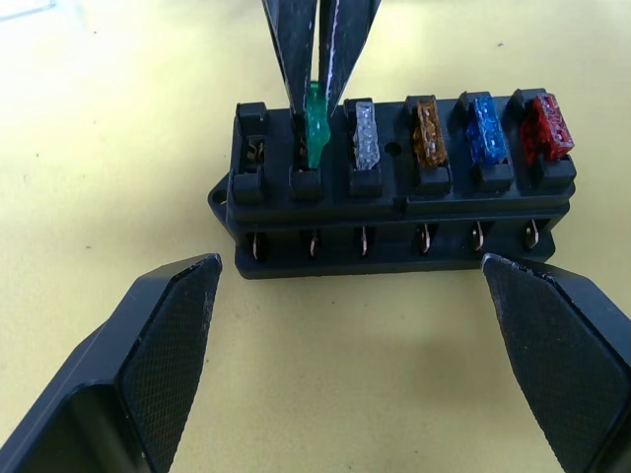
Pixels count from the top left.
is the fuse box at <452, 184> more than 10 cm across
Answer yes or no. -> No
The green fuse is fixed in place; which horizontal direction should the fuse box at <452, 184> be shifted to reach it? -> Left
